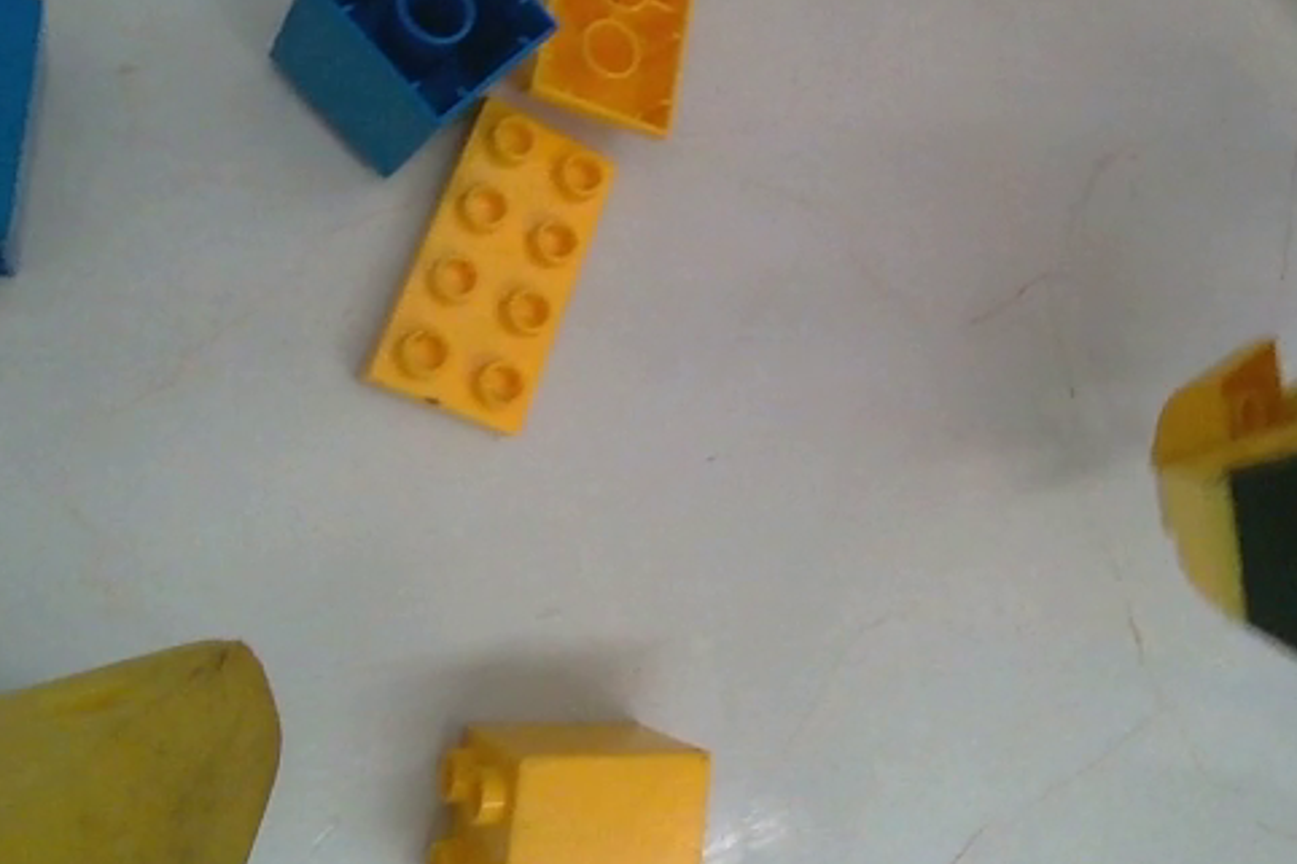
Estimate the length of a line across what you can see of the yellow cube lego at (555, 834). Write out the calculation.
True size ~ 5.2 cm
Endpoints: (437, 834), (706, 834)
Size in pixels = 706 - 437 = 269 px
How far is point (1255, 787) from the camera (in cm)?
33.7
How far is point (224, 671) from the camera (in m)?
0.089
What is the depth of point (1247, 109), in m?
0.393
